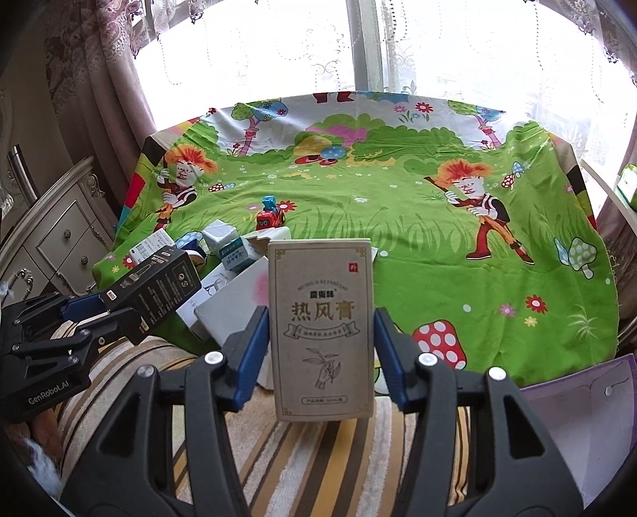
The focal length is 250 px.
Q1. Distance of the surface at 413,88 relative to the tan box at 321,330? (in centimetres) Use a full sentence.
A1. The 3D distance between the tan box at 321,330 and the surface at 413,88 comes to 63.7 cm.

Q2. What's the range from the camera to the tan box at 321,330? (in centimetres) Use a full sentence.
A2. Looking through the camera, the tan box at 321,330 is about 10.9 cm away.

Q3. Need depth of the surface at 448,238 from the camera. (in centimetres) Use a full sentence.
A3. The distance between the lens and the surface at 448,238 is 30.5 cm.

Q4. Which one is more in the foreground, the surface at 395,222 or the surface at 141,114? Use a full sentence.
A4. Of the surface at 395,222 and the surface at 141,114, the one in front from the camera's view is the surface at 395,222.

Q5. Would the surface at 293,94 be farther from the viewpoint than the surface at 304,205? Reply YES or NO.
A5. YES

